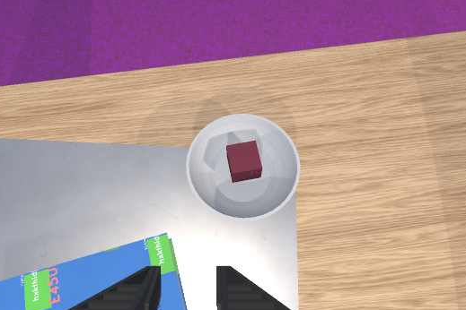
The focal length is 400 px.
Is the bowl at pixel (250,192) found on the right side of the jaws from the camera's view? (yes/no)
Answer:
Yes.
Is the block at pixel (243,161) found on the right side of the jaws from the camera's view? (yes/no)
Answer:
Yes.
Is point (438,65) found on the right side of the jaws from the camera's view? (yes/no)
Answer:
Yes.
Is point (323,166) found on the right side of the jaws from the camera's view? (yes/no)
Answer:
Yes.
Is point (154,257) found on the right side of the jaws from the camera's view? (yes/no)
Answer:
No.
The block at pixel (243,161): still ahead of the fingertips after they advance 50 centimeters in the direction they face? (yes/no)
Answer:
No.
